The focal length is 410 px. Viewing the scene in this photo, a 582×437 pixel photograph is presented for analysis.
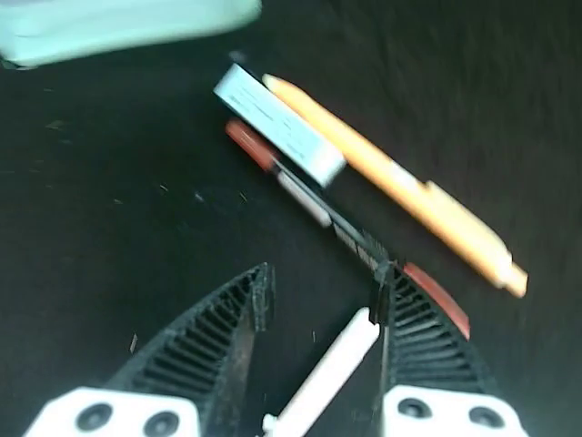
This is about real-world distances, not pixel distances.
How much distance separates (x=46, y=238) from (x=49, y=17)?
0.392ft

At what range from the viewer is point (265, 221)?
20.9 cm

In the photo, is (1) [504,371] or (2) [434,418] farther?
(1) [504,371]

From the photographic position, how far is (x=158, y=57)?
0.725ft

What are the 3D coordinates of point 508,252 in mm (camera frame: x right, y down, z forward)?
(106, 19, 199)

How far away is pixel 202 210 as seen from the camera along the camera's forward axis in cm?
21.2

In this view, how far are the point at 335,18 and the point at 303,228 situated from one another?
0.110m

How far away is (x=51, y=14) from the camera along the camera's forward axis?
0.223 metres

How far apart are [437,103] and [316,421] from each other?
0.547ft

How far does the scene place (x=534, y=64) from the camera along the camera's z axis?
0.674 ft

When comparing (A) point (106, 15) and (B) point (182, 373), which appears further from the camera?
(A) point (106, 15)

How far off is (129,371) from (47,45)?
0.680 ft

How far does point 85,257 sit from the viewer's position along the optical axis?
214mm

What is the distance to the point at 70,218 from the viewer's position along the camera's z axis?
0.217m

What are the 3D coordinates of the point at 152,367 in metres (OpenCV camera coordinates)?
(-0.029, 0.033, 0.089)

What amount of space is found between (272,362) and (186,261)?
0.066 metres

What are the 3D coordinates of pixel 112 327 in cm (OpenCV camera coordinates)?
(-8.9, 5.8, 21.0)

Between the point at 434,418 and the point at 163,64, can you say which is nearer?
the point at 434,418

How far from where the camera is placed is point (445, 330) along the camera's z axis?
9.8 centimetres

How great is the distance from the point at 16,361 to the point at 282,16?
225 millimetres

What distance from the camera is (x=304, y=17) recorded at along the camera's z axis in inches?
8.53
